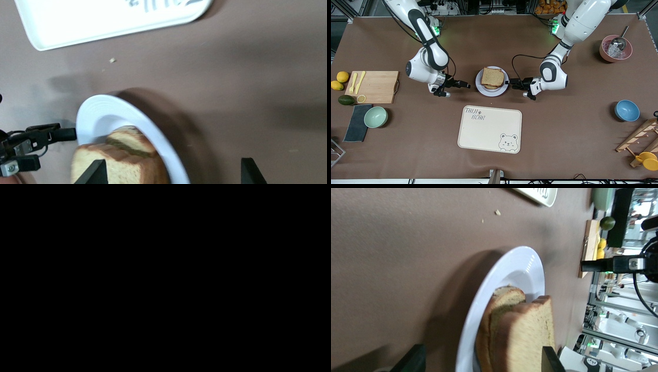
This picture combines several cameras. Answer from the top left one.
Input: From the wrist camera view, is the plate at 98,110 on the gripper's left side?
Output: Yes
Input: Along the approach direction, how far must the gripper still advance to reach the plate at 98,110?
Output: 0.143 m
